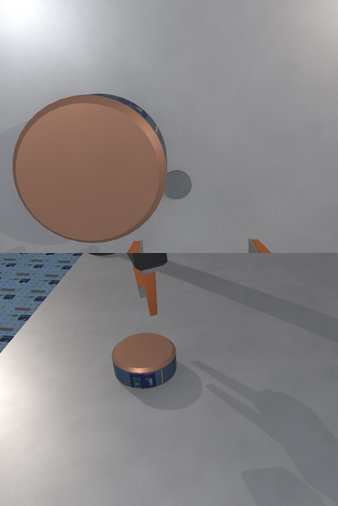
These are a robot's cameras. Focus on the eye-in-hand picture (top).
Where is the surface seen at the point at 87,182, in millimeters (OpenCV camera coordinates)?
(-44, 30, 143)

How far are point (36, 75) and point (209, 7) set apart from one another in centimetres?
11.7

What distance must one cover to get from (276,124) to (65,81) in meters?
0.140

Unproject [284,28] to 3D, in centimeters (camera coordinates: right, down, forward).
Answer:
(7.2, -6.2, 16.6)

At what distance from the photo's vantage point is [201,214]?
0.604ft

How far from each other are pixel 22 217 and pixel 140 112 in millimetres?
115

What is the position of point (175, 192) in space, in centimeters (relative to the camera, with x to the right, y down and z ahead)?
(0.4, 4.4, 17.9)

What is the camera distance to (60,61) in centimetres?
16.8

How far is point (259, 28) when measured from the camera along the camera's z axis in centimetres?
16.6

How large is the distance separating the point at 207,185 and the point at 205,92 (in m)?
0.063

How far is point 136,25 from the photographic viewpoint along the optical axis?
16.5cm

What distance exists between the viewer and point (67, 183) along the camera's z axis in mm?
143

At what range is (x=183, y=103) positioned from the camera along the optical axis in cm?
17.3

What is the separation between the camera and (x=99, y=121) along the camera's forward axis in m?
0.138

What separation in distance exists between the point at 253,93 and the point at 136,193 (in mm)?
97

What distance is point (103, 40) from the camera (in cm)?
16.6

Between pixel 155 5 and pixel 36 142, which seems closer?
pixel 36 142

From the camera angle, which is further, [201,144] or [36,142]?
[201,144]

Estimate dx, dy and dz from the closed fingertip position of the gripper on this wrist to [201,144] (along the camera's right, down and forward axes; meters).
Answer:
(0.010, -0.042, 0.060)

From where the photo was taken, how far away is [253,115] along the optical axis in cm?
17.4

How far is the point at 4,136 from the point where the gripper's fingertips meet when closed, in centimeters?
14.1

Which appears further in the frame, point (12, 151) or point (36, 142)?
point (12, 151)

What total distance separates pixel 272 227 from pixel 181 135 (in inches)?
3.63
